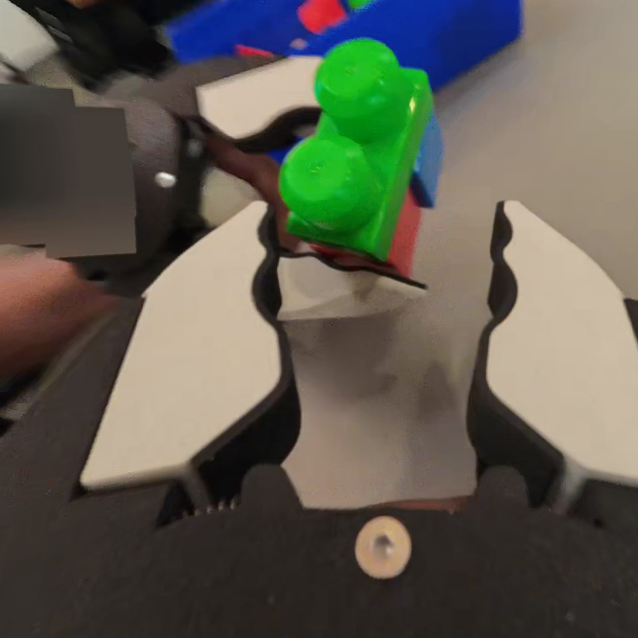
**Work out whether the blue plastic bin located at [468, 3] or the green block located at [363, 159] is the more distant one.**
the blue plastic bin

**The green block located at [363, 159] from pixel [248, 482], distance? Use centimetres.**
approx. 8.9 centimetres

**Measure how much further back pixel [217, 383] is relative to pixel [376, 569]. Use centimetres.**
approx. 2.1 centimetres

